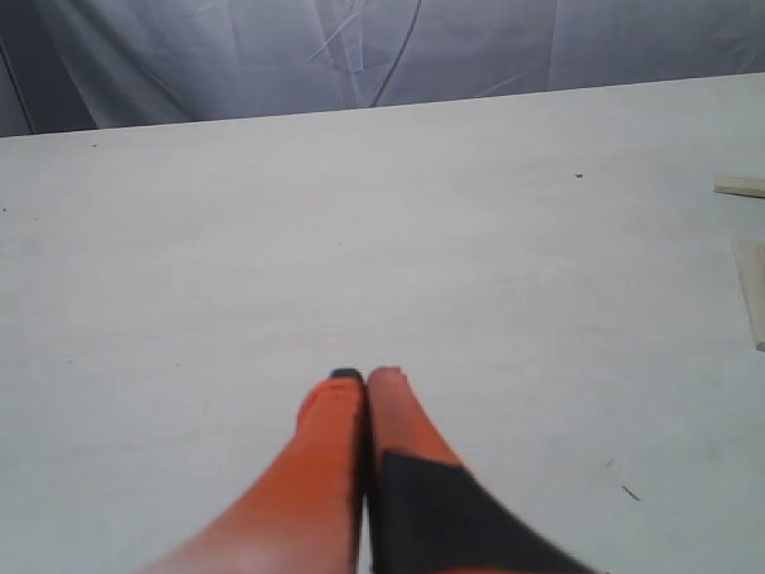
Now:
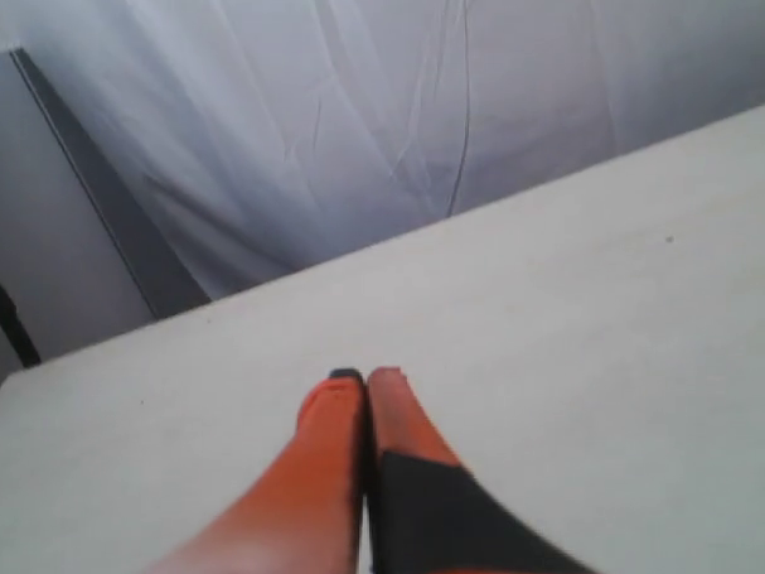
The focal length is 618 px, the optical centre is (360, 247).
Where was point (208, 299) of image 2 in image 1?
[95, 129]
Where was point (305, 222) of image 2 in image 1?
[221, 72]
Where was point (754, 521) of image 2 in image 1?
[589, 431]
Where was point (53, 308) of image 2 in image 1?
out of view
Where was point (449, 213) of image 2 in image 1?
[375, 102]
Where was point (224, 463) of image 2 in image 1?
[90, 292]
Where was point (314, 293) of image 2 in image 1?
[218, 146]
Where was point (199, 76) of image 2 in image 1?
out of view
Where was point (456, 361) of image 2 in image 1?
[352, 243]
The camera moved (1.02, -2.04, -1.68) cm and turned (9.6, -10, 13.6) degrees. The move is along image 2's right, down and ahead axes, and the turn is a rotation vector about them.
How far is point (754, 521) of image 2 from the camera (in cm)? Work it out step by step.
In image 1: (589, 431)
Lens distortion: small
With the camera's turn undone = (589, 431) rotated by (-9.6, 10, -13.6) degrees = (799, 490)
Shift in x = 799 - 754 = 45 px
Pixels from centre = 799 - 360 = 439 px
Depth = (focal length * move right - pixels from centre * move ahead) / shift = (618 * 1.02 - 439 * (-1.68)) / 45 = (630.36 - (-737.52)) / 45 = 1367.88 / 45 = 30.4 cm
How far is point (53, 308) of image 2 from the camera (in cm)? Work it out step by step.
In image 1: out of view, so can't triangulate
Depth: about 88.4 cm
